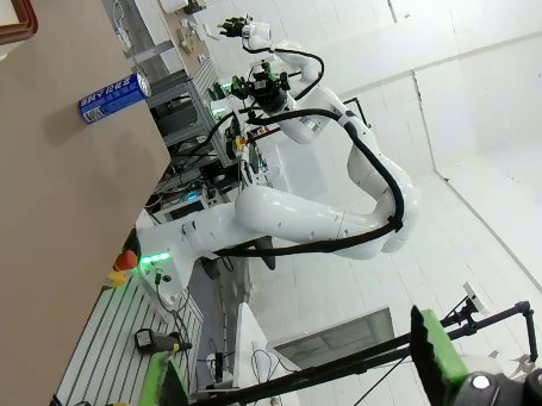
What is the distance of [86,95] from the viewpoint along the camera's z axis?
769 mm

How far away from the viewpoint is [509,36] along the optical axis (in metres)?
4.08

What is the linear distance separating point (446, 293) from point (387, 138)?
205.7 cm

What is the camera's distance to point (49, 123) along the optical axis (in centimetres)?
61.5

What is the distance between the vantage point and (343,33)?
13.706ft

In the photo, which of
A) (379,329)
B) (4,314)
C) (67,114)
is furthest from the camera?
(379,329)

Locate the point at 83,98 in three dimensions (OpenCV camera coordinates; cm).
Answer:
(-35.5, -20.2, 75.4)

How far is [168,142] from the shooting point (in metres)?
2.67

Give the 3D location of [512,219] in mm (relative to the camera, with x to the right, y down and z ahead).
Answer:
(2303, 146, 3668)

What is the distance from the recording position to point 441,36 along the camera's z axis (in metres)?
4.14

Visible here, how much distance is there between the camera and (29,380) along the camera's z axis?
40.1cm

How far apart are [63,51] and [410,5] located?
13.590ft

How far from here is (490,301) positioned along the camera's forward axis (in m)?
3.06

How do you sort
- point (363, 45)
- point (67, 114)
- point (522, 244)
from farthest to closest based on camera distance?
1. point (363, 45)
2. point (522, 244)
3. point (67, 114)

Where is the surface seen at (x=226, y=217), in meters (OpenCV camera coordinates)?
(-0.106, 0.034, 1.030)

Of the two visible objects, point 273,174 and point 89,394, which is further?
point 273,174

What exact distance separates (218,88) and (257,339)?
2.04 m

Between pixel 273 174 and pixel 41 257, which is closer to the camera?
pixel 41 257

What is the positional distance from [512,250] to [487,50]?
2.29m

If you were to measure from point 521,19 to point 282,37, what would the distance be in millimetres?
2718

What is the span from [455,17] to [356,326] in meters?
4.08

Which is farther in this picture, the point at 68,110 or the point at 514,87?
the point at 514,87

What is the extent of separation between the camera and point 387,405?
280.4cm
